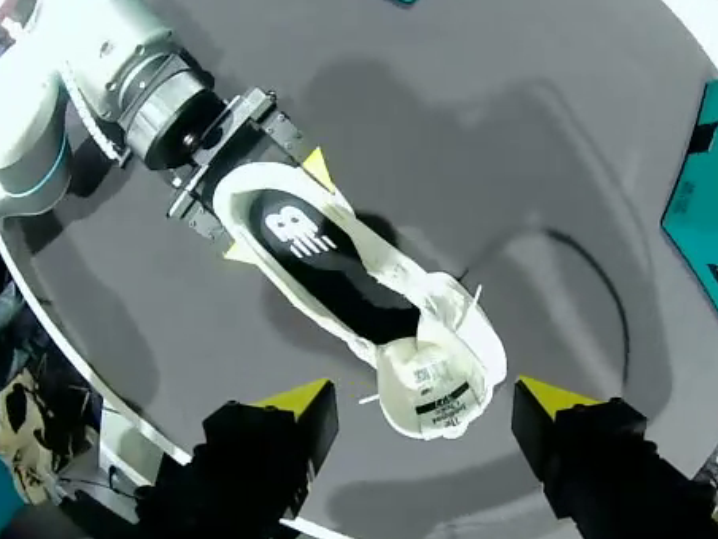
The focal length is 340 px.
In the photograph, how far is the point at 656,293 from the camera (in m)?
0.31

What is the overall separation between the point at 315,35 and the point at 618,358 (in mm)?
525

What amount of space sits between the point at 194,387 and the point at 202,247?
0.17 m

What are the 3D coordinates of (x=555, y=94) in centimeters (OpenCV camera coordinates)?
(20.3, -19.2, 28.2)

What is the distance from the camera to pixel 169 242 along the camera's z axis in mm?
332

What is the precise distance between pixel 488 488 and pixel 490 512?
61mm

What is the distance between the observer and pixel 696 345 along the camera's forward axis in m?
0.31

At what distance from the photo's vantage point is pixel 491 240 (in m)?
0.31

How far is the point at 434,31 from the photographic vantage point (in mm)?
281

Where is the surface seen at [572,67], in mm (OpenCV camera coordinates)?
(230, -233, 273)

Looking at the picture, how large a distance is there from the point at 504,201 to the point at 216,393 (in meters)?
0.39

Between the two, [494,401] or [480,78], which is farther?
[494,401]

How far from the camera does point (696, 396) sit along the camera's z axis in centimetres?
32.7

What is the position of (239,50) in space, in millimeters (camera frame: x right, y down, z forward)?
(-144, -233, 296)

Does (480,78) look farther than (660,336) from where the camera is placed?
No

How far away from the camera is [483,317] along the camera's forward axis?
0.30m

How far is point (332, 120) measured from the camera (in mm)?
303

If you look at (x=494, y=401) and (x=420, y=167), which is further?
(x=494, y=401)

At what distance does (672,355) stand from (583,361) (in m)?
0.18

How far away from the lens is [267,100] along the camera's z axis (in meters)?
0.23

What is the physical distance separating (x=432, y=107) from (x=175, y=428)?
1.643 ft
